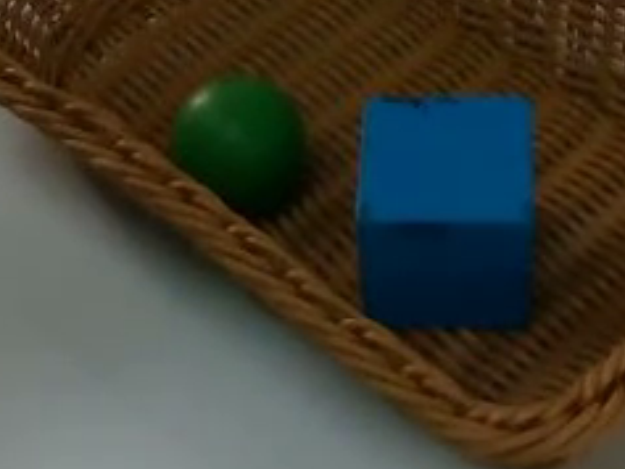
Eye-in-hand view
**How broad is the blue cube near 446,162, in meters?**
0.048 m

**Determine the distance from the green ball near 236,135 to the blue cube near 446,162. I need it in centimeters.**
7.6 cm

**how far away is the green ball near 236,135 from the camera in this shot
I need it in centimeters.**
50.2 cm

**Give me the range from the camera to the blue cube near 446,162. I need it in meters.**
0.461 m

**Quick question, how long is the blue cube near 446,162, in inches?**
2.7 in

